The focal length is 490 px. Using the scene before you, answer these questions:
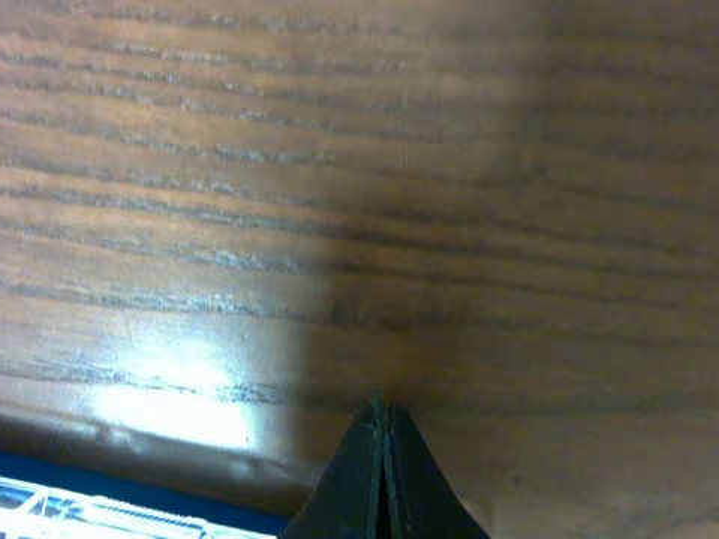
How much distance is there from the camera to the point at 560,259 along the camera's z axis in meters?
0.102

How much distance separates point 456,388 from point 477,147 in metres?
0.051

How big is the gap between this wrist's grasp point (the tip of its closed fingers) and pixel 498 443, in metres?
0.029

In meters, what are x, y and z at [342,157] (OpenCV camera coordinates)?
(-0.003, -0.023, 0.100)

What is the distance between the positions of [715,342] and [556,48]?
0.072 m

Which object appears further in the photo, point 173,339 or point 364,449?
point 173,339

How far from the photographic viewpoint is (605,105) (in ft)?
0.326

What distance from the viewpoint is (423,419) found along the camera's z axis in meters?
0.105

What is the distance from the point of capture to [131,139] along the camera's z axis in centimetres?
10.0

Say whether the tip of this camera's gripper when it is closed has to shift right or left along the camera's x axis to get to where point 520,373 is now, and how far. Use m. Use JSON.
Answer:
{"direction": "right", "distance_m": 0.031}

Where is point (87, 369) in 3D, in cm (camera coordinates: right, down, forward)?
(-5.7, 2.1, 10.4)

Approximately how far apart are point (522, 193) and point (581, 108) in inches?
0.86

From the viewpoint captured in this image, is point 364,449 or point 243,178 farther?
point 243,178

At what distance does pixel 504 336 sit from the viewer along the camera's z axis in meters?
0.103

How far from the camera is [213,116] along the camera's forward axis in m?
0.100

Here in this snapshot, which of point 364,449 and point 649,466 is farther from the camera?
point 649,466

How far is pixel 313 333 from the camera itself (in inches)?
4.06

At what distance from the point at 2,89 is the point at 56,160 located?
1.7cm

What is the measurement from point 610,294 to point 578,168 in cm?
2.8

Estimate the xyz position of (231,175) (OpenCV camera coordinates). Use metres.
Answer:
(-0.026, -0.019, 0.101)

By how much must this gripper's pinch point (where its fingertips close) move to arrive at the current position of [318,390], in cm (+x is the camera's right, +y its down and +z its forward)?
(-1.2, -0.9, 0.9)

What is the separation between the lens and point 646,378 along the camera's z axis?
0.104 meters

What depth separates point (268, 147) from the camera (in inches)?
3.95

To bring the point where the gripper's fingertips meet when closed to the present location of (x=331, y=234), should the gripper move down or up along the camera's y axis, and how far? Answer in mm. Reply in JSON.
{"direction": "up", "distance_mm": 42}

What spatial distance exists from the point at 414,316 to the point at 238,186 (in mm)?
45
